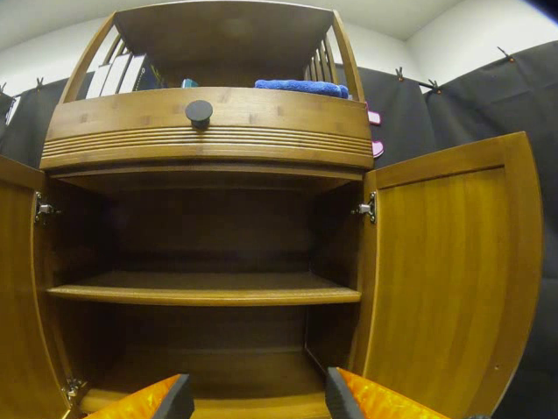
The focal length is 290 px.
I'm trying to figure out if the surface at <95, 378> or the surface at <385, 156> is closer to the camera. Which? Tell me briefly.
The surface at <95, 378> is closer.
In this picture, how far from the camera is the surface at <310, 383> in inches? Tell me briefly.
Roughly 22.5 inches.
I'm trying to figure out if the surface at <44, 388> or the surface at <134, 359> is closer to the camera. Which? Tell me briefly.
the surface at <44, 388>
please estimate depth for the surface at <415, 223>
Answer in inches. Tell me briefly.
Looks like 14.2 inches.
